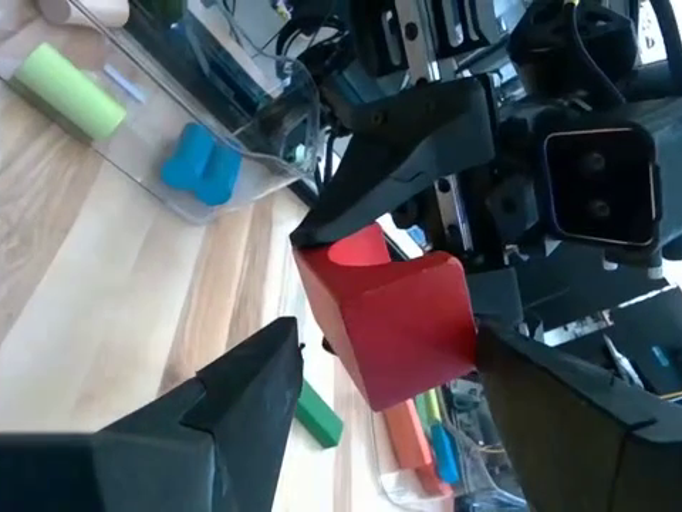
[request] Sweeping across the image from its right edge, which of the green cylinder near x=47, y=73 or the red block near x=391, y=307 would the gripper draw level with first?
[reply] the red block
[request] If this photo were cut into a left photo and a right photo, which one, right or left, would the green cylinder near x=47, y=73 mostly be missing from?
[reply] right
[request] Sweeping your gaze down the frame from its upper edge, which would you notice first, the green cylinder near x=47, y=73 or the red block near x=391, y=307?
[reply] the green cylinder
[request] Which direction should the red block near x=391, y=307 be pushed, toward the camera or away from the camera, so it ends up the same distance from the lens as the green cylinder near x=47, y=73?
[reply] away from the camera
